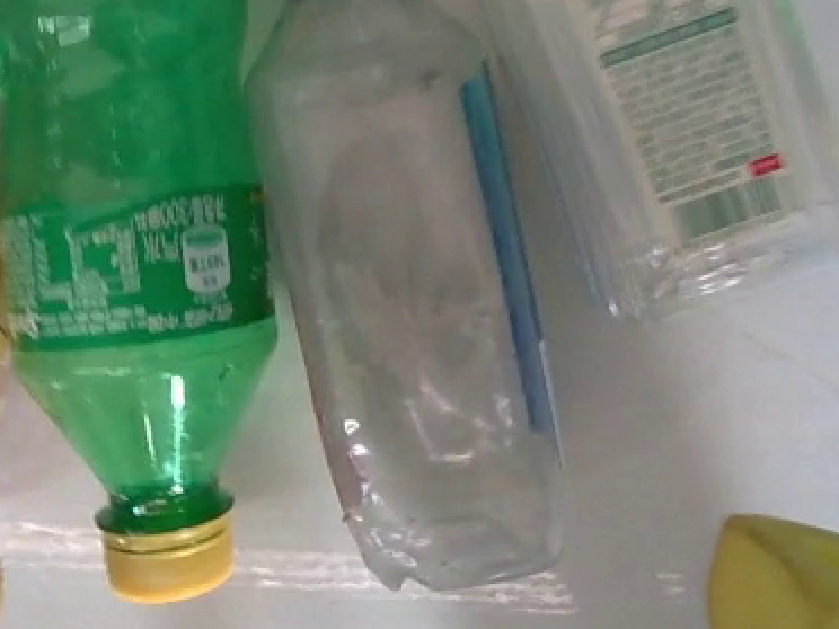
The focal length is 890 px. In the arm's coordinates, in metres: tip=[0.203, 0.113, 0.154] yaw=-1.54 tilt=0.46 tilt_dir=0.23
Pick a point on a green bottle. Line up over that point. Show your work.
Green bottle: pixel (109, 10)
Where the gripper would land: (396, 395)
Gap right in the image: about -0.062 m
Gap up in the image: about 0.081 m
Image right, in the arm's axes = (cos(yaw), sin(yaw)) = (cos(-1.54), sin(-1.54)) = (0.031, -1.000)
Image up, in the arm's axes = (-sin(yaw), cos(yaw)) = (1.000, 0.031)
Move = gap right * image right + gap up * image up = -0.062 * (0.031, -1.000) + 0.081 * (1.000, 0.031) = (0.079, 0.065) m
New position = tip + move = (0.203, 0.113) + (0.079, 0.065) = (0.282, 0.178) m
Length of the move = sqrt(0.079^2 + 0.065^2) = 0.102 m
Lined up before moving (within 0.02 m)? 0.102 >= 0.02, so no
